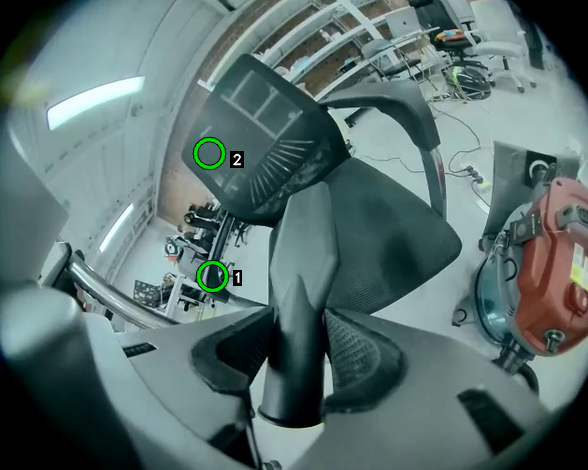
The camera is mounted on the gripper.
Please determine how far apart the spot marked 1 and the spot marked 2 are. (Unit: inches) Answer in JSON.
{"value_in": 18.1}

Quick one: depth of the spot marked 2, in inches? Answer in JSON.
{"value_in": 18.5}

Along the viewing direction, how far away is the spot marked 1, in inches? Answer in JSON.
{"value_in": 14.2}

